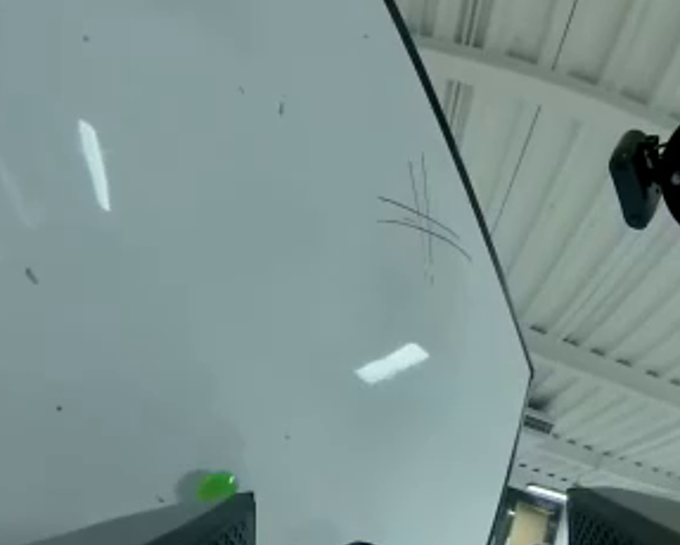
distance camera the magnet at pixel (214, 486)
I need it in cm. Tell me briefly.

The depth of the magnet at pixel (214, 486) is 21.4 cm.

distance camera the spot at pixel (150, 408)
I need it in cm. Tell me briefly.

The depth of the spot at pixel (150, 408) is 19.7 cm.

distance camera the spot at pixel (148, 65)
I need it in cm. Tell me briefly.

The depth of the spot at pixel (148, 65) is 19.8 cm.

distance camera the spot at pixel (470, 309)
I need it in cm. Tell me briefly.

The depth of the spot at pixel (470, 309) is 45.7 cm.

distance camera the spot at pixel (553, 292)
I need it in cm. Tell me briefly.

The depth of the spot at pixel (553, 292) is 180.2 cm.

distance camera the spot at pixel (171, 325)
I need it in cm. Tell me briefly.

The depth of the spot at pixel (171, 325) is 21.0 cm.

